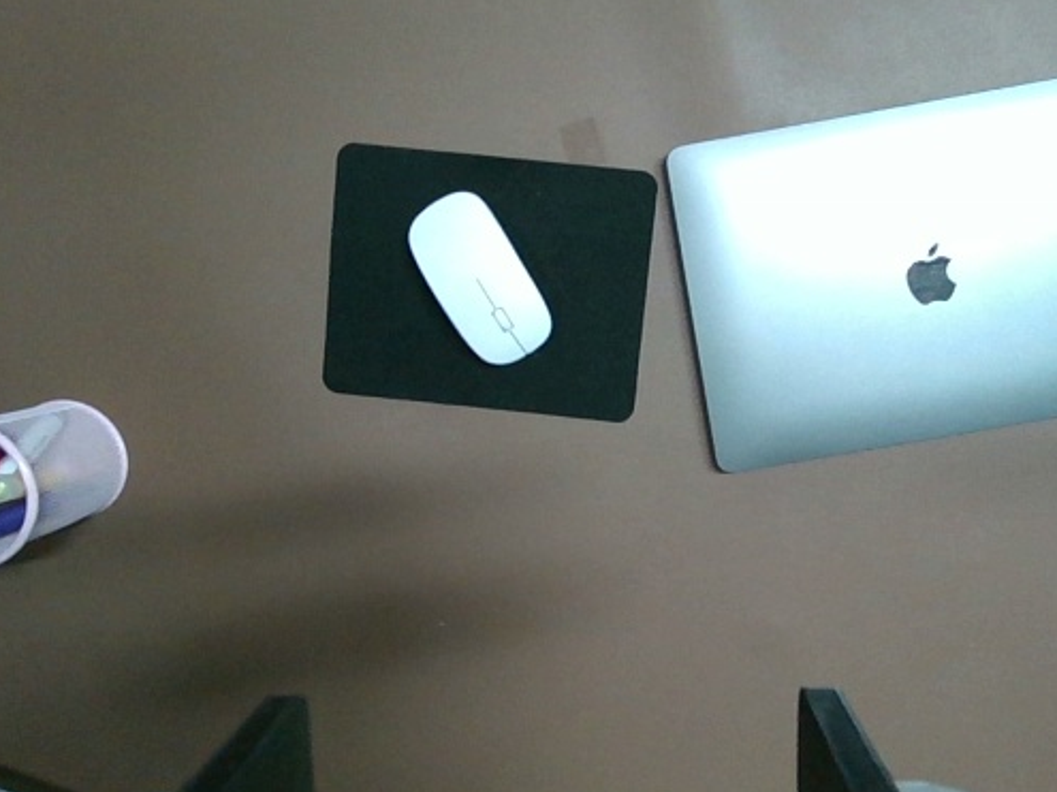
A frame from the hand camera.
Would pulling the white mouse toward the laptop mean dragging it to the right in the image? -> Yes
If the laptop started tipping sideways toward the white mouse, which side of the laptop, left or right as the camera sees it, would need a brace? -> Left
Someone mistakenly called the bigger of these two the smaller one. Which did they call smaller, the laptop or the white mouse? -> The laptop
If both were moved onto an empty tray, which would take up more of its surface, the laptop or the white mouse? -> The laptop
